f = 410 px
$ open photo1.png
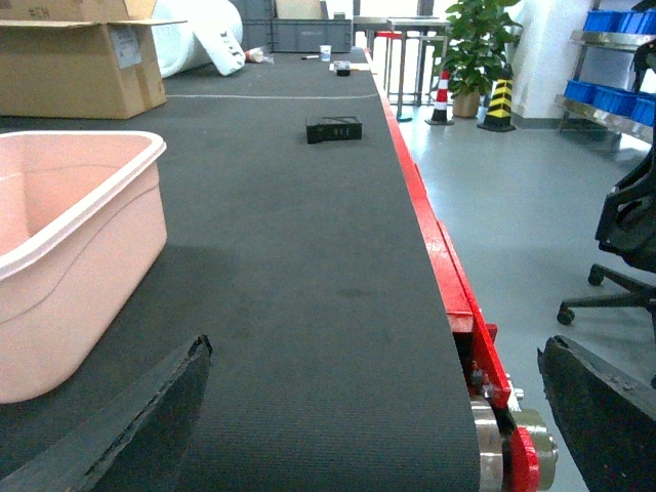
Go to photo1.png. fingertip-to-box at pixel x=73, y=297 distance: 33.1 centimetres
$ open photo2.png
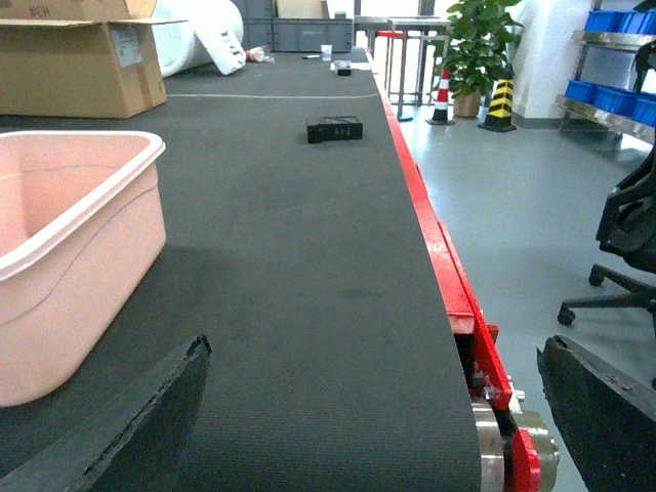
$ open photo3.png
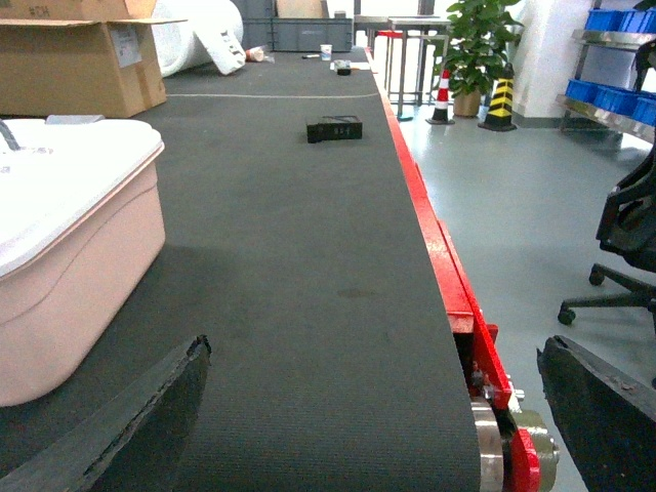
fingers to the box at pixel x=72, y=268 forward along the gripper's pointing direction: 20.4 centimetres
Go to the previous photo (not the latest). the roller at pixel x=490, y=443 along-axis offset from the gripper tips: 13.7 centimetres
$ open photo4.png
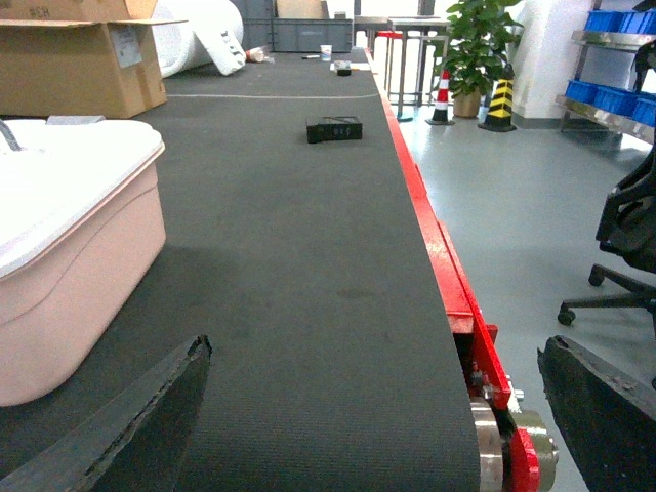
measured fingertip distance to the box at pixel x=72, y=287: 32.6 centimetres
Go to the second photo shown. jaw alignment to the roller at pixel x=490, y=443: 11.7 centimetres to the right; 23.3 centimetres down
